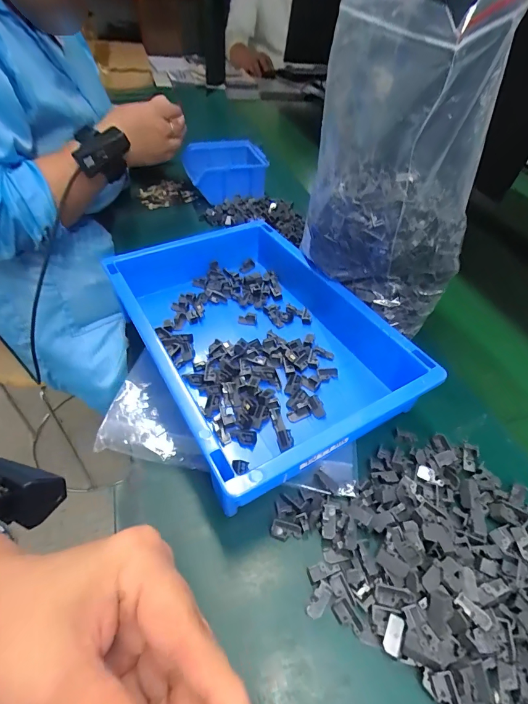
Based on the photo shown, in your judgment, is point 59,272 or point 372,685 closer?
point 372,685

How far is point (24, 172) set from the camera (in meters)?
0.472

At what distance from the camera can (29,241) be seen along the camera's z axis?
499 millimetres

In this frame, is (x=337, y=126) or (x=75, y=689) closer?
(x=75, y=689)

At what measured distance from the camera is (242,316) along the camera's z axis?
429mm

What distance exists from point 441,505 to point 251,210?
1.619ft

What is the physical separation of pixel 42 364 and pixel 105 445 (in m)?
0.419

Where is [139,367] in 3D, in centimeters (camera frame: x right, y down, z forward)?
(-12.9, 1.6, 38.2)

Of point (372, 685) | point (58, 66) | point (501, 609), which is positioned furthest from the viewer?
point (58, 66)

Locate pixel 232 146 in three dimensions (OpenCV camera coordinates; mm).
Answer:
(-58, -382, 685)

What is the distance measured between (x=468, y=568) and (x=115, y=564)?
0.246 meters

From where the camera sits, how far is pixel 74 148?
1.602ft

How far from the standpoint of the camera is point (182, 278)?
46.2 cm

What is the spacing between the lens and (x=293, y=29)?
1162 millimetres

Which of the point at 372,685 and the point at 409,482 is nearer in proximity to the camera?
the point at 372,685

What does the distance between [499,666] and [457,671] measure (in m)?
0.035

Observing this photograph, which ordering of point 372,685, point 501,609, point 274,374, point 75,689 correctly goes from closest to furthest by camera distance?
point 75,689 < point 372,685 < point 501,609 < point 274,374

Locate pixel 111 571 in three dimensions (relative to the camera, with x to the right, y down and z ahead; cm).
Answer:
(-5.8, 8.3, 13.9)

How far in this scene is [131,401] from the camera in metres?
0.351

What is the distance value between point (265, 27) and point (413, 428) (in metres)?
1.863

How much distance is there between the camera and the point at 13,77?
18.41 inches

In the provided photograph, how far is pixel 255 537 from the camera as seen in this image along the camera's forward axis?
0.289 meters

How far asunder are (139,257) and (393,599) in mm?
395
